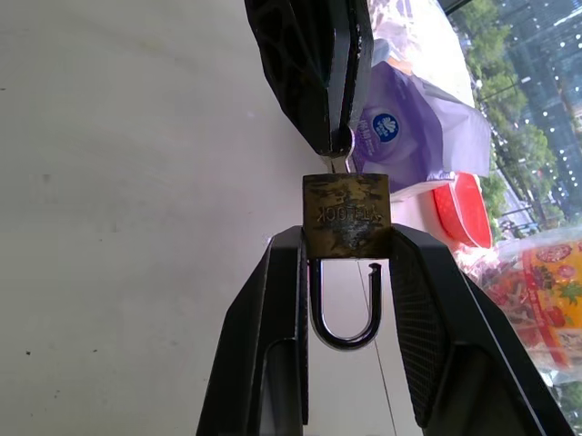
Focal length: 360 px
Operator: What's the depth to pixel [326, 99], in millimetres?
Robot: about 105 mm
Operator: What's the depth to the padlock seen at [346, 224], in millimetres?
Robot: about 100 mm
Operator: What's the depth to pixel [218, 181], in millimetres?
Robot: about 232 mm
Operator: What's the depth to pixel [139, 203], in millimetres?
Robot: about 185 mm
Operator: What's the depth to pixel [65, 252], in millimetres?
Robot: about 151 mm
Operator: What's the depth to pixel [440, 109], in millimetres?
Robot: about 266 mm
